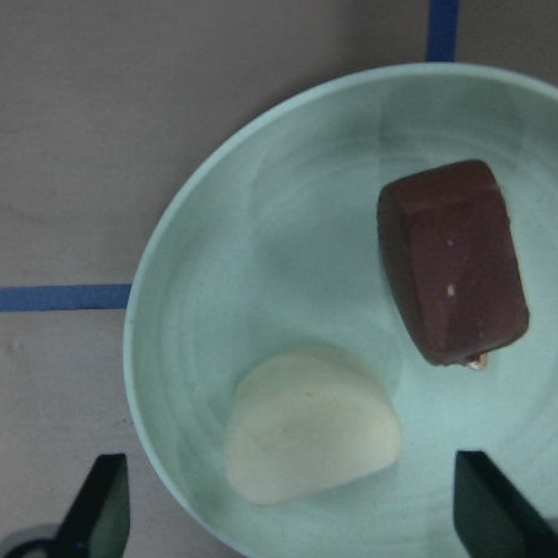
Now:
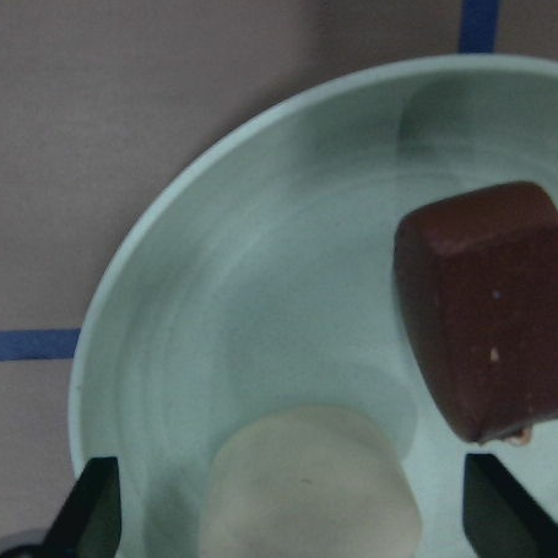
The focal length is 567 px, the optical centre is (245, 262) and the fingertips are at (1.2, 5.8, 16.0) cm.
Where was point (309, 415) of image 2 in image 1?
[311, 352]
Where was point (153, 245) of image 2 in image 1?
[190, 211]
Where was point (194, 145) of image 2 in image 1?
[219, 135]
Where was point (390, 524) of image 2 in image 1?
[376, 433]
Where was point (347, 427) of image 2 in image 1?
[342, 361]
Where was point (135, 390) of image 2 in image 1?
[173, 335]
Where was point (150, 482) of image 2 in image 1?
[183, 410]
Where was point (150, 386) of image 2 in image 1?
[184, 331]
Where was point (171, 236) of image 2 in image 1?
[203, 205]
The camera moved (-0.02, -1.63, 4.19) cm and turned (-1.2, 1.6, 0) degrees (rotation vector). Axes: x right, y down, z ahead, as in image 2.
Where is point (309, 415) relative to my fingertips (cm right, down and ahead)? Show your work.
Match in image 1: (311, 352)
Lens distortion: small
With the camera's turn undone = (311, 352) rotated by (1.2, -1.6, 0) degrees = (295, 340)
Disparity in y = 340 − 415 = -75 px
Pixels from centre = 340 − 262 = 78 px
Depth = (focal length × move down − pixels from centre × move ahead) ÷ disparity = (567 × (-1.63) − 78 × 4.19) ÷ (-75) = (-924.21 − 326.82) ÷ (-75) = -1251.03 ÷ (-75) = 16.7 cm
Right of the camera = (x − centre x) × depth ÷ focal length = (309 − 245) × 16.7 ÷ 567 = 1.9 cm
Down from the camera = (y − centre y) × depth ÷ focal length = (415 − 262) × 16.7 ÷ 567 = 4.5 cm
From the fingertips = (right, down, depth) − fingertips = (1.9, 4.5, 16.7) − (1.2, 5.8, 16.0) = (0.7, -1.3, 0.7) cm
Between the fingers? maybe
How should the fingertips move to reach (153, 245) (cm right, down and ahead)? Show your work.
Match in image 1: (190, 211)
Lens distortion: small
With the camera's turn undone = (190, 211) rotated by (1.2, -1.6, 0) degrees = (174, 199)
Disparity in y = 199 − 245 = -46 px
Pixels from centre = 199 − 262 = -63 px
Depth = (focal length × move down − pixels from centre × move ahead) ÷ disparity = (567 × (-1.63) − (-63) × 4.19) ÷ (-46) = (-924.21 − (-263.97)) ÷ (-46) = -660.24 ÷ (-46) = 14.4 cm
Right of the camera = (x − centre x) × depth ÷ focal length = (153 − 245) × 14.4 ÷ 567 = -2.3 cm
Down from the camera = (y − centre y) × depth ÷ focal length = (245 − 262) × 14.4 ÷ 567 = -0.4 cm
From the fingertips = (right, down, depth) − fingertips = (-2.3, -0.4, 14.4) − (1.2, 5.8, 16.0) = (-3.5, -6.2, -1.6) cm
Between the fingers? no
